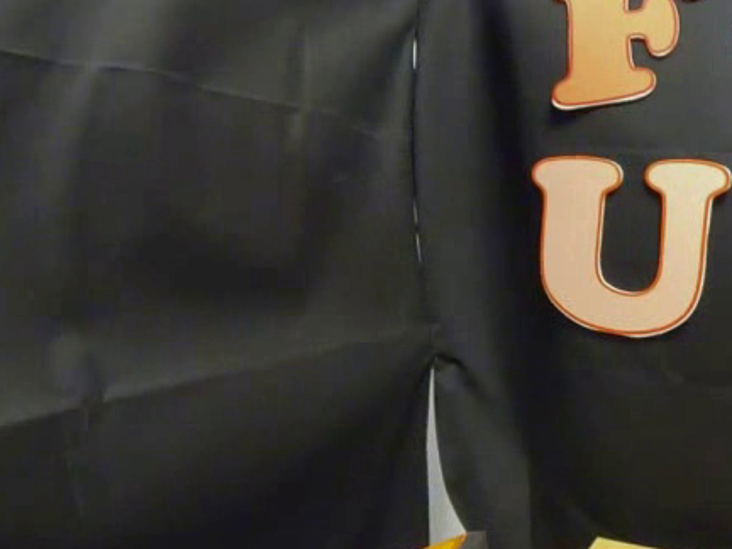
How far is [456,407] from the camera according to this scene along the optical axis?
1036mm

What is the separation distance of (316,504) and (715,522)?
2.180ft

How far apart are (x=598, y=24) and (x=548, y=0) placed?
13.6 centimetres

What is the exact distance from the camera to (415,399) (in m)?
1.003

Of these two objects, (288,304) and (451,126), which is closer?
(288,304)

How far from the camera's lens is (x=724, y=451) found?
0.663m

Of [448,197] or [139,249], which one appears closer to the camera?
[139,249]

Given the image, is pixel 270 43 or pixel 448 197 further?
pixel 448 197

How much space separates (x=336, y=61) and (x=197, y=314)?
52.4cm

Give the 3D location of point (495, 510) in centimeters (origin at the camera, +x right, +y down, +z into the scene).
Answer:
(23.7, 56.6, 102.6)

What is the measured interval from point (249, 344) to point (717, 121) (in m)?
0.766

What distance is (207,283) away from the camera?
0.668 meters

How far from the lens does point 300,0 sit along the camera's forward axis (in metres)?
0.800

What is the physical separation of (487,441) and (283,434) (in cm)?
48.2

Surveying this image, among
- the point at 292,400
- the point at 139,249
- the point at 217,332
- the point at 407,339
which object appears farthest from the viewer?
the point at 407,339

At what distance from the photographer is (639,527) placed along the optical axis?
31.03 inches

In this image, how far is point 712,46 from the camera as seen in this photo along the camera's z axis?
66.2 cm

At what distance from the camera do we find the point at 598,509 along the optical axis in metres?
0.870

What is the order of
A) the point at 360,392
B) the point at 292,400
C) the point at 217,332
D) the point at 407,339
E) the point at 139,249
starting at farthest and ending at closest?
the point at 407,339 → the point at 360,392 → the point at 292,400 → the point at 217,332 → the point at 139,249

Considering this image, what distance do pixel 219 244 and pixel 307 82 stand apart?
0.334 meters

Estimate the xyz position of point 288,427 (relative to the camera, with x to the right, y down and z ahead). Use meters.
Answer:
(-0.123, 0.236, 0.747)

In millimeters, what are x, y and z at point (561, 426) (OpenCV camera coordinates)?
(351, 325, 925)

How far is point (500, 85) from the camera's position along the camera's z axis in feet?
3.249
